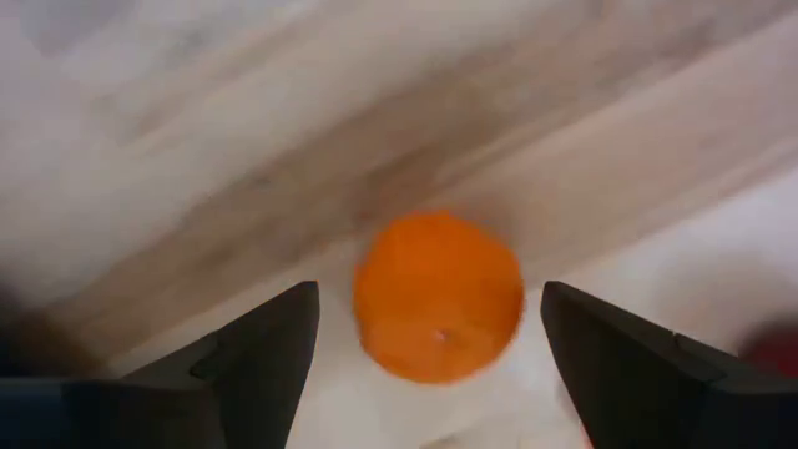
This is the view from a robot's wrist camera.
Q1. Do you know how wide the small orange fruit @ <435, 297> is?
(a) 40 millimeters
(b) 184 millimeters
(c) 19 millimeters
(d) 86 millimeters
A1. (a) 40 millimeters

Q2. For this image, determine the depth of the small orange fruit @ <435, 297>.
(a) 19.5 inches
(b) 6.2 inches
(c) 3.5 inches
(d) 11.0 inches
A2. (c) 3.5 inches

